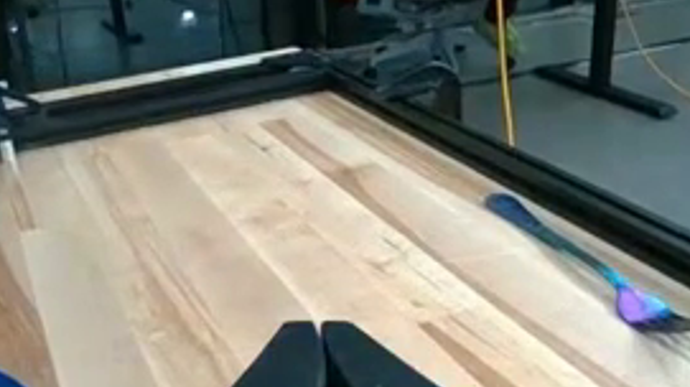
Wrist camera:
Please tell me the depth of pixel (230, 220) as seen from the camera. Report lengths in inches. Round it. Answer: around 22 inches
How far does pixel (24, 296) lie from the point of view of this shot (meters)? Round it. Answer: around 0.47 meters
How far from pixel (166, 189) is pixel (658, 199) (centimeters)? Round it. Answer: around 251 centimeters
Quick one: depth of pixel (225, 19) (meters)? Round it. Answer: around 3.51 meters
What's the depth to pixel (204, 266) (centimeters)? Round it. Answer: around 50 centimeters
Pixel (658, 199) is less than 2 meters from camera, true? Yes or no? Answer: no
